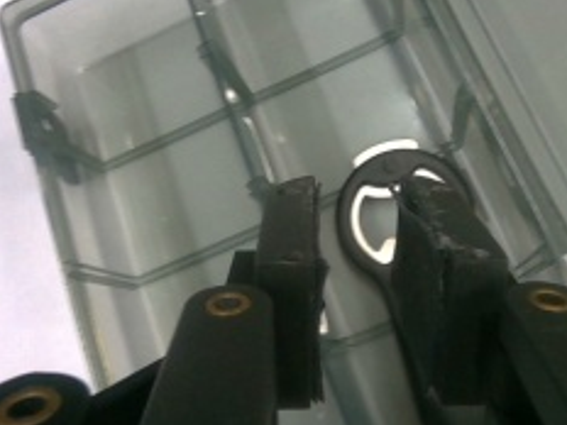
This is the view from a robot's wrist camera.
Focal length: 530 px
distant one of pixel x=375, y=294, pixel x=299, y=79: Pixel x=299, y=79.
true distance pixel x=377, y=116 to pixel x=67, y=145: 11.3 cm.
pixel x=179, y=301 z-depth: 19.6 cm.
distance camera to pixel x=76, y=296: 20.2 cm.
